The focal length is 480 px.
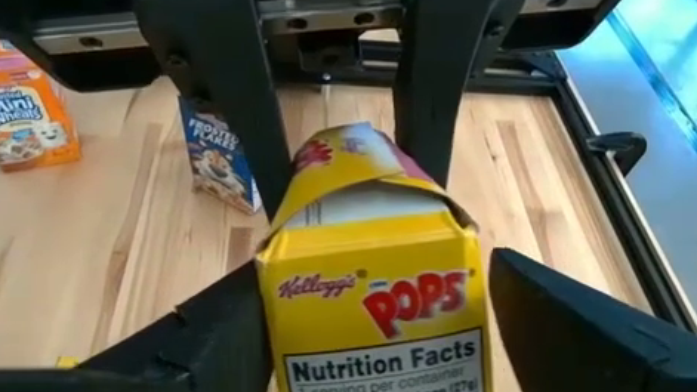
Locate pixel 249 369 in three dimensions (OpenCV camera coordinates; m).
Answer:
(-0.017, 0.029, 0.081)

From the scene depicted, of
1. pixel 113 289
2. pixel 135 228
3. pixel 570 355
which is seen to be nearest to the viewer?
pixel 570 355

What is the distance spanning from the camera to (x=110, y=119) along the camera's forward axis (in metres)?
0.537

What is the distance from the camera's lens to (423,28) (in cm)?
12.0

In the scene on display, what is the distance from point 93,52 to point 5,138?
1.217ft

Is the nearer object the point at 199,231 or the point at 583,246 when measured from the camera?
the point at 199,231

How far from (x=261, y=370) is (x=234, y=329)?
1.7 cm

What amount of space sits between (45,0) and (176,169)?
394 mm

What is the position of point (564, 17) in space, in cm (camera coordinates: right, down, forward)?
(7.4, -6.1, 16.1)

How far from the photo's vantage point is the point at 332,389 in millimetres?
89

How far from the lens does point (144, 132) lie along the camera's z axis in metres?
0.531

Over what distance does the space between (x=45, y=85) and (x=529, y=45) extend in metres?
0.417

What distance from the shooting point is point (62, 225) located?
44.7 centimetres

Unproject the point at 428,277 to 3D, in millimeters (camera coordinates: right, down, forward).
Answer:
(14, 14, 83)

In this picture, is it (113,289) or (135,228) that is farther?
(135,228)

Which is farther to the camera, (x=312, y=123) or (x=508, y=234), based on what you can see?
(x=312, y=123)

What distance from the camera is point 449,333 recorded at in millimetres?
86

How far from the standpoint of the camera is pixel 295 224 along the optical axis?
0.285 feet

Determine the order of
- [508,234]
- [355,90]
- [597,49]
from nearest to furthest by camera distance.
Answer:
1. [508,234]
2. [355,90]
3. [597,49]

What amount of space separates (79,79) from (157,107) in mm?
423

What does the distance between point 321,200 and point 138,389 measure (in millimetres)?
49

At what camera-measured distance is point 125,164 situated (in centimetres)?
50.0

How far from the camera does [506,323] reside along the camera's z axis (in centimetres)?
9.6
